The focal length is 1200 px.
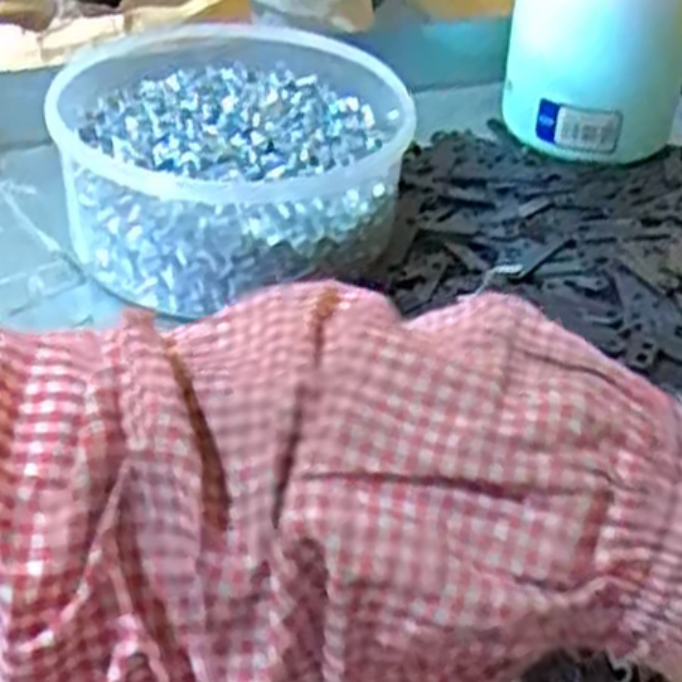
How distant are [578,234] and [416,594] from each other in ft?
1.052

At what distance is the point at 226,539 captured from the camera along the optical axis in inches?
10.01

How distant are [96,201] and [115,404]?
0.232 m

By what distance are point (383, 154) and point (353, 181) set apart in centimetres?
1.7

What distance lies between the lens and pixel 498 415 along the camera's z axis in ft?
0.827

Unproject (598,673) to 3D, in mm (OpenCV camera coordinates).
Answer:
(75, 97, 354)

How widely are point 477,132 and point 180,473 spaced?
1.350ft

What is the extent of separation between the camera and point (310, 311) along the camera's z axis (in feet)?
0.942

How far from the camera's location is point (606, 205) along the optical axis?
1.824ft

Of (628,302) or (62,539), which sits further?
(628,302)

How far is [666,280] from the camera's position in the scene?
1.585 ft

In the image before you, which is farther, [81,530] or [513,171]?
[513,171]

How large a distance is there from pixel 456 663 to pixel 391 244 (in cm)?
28.0

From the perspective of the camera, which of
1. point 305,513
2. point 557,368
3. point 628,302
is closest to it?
point 305,513

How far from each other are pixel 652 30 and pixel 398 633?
1.324 ft

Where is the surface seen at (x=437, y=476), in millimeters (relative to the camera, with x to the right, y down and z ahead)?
(20, 27, 246)

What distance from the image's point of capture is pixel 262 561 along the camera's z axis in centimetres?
25.2

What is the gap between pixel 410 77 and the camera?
2.239 feet

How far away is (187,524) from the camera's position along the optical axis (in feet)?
0.851

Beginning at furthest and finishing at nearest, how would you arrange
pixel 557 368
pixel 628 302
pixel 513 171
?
pixel 513 171
pixel 628 302
pixel 557 368

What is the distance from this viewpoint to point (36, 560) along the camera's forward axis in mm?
249

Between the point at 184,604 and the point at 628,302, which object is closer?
the point at 184,604

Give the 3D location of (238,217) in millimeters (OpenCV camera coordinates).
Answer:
(-40, -48, 468)
